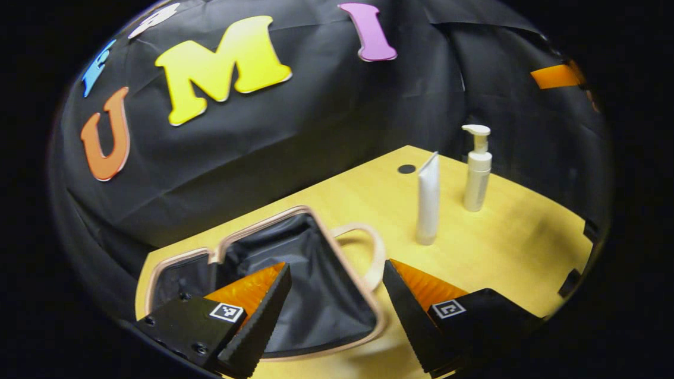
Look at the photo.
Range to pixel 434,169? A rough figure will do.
Approximately 19 cm.
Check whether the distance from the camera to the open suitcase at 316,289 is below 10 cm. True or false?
false
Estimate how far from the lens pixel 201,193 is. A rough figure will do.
40 cm from the camera.
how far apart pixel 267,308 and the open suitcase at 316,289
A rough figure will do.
Around 19 cm.
